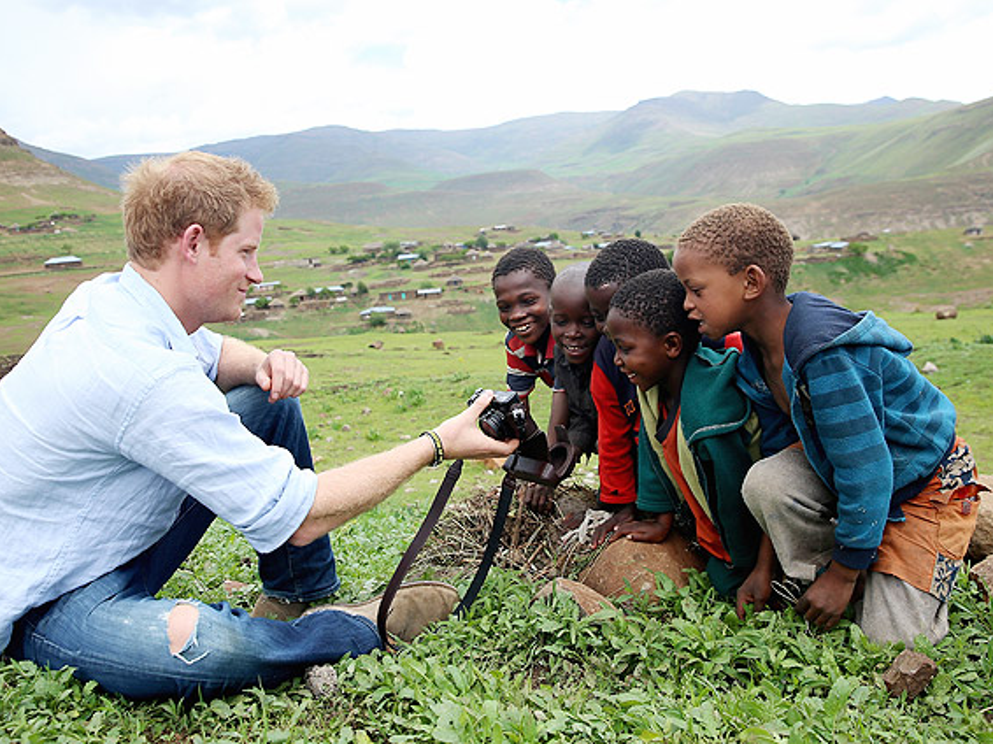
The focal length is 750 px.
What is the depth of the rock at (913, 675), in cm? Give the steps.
Opposite edges: (924, 654), (892, 697)
True size ≈ 20.0 cm
Size in the image = √((924 - 892)² + (697 - 654)²) = 54 px
Depth = focal length · true size / size in the image = 750 · 20.0 / 54 = 277.8 cm
